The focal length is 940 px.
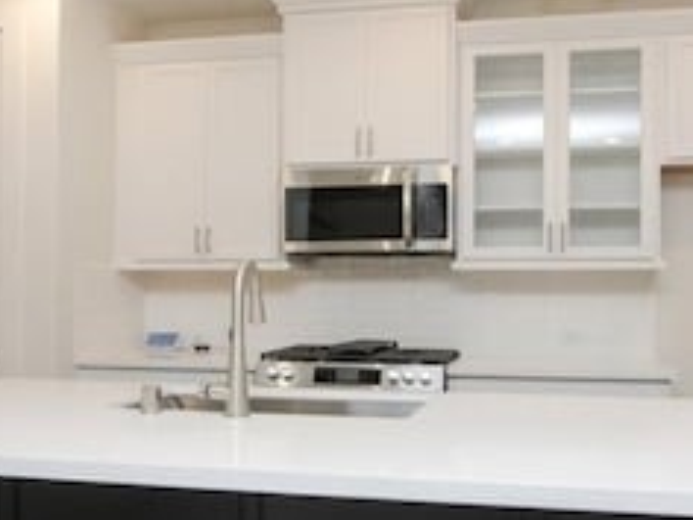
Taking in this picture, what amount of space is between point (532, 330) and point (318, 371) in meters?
1.09

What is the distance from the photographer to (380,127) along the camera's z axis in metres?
4.14

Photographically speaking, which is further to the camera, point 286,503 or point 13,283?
point 13,283

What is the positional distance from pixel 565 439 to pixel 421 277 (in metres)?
2.61

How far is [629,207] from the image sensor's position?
4025 millimetres

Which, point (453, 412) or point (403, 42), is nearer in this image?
point (453, 412)

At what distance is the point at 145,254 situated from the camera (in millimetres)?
4511

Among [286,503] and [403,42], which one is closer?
[286,503]

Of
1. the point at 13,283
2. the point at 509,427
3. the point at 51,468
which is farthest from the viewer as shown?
the point at 13,283

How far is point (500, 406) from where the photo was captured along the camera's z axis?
2.37 meters

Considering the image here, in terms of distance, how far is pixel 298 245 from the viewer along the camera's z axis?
4.17m

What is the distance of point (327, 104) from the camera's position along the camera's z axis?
419 centimetres

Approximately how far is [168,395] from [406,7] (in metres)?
2.35

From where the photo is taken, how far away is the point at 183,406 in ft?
8.03

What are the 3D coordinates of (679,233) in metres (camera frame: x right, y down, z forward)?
(1.52, -0.12, 4.27)

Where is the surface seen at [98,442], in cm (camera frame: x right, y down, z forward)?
(-48, 36, 183)

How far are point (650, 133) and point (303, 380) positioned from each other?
180 centimetres

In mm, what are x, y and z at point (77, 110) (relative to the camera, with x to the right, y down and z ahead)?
(-1209, -672, 4255)

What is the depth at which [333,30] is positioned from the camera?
4.21 m

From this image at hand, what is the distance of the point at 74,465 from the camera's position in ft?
5.46

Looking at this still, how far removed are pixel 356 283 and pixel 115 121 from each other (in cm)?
141

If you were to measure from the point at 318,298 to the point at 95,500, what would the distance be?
2652mm

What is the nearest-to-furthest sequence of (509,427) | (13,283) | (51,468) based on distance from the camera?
(51,468), (509,427), (13,283)
